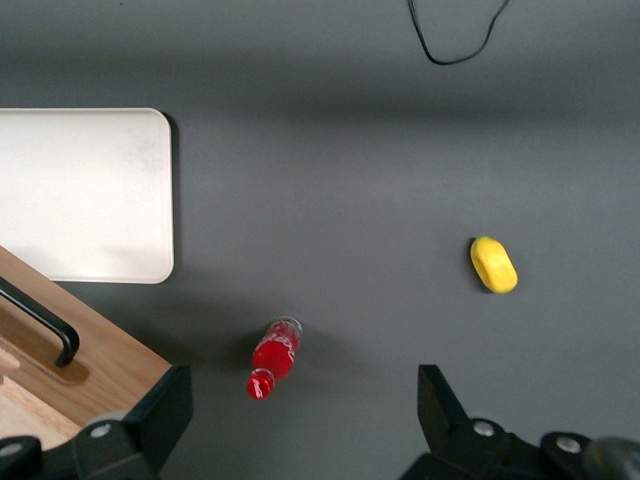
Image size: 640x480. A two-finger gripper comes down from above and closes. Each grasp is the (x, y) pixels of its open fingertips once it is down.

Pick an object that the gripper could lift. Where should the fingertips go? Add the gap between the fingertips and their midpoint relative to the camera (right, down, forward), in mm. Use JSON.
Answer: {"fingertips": [[463, 277], [518, 254]], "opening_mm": 86, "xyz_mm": [242, 37, 561]}

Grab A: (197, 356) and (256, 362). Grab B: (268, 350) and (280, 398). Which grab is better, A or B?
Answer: B

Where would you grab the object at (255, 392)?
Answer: [[234, 377], [292, 372]]

